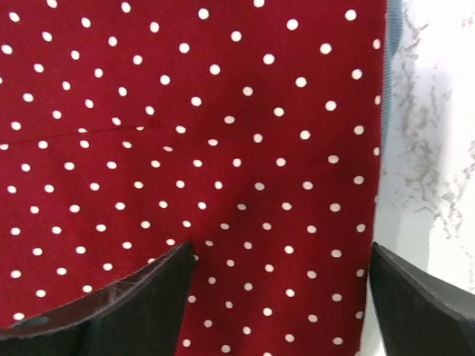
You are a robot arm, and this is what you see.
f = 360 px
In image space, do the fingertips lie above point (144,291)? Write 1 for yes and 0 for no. 1.
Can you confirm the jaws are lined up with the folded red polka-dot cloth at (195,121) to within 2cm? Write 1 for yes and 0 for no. 0
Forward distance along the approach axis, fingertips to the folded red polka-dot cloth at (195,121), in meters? About 0.035m along the axis.
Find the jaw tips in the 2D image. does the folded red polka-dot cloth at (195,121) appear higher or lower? In the 2D image, the folded red polka-dot cloth at (195,121) appears higher than the jaw tips.
